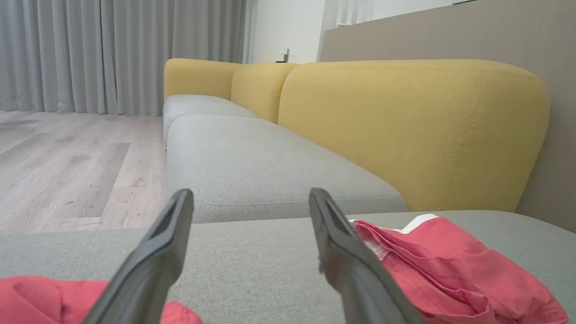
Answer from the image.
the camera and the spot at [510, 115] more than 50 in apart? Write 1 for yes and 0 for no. 0
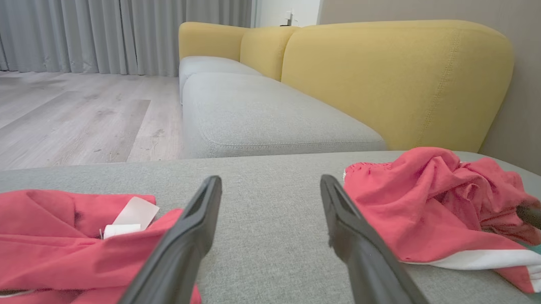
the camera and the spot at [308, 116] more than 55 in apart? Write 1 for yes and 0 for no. 0
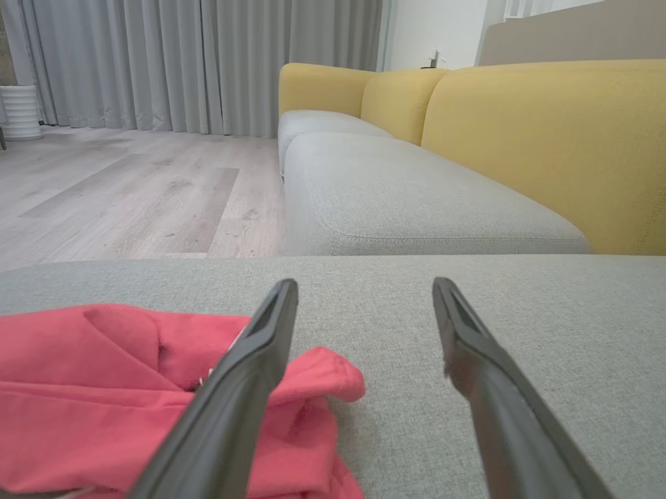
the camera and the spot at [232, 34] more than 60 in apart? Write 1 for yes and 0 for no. 1
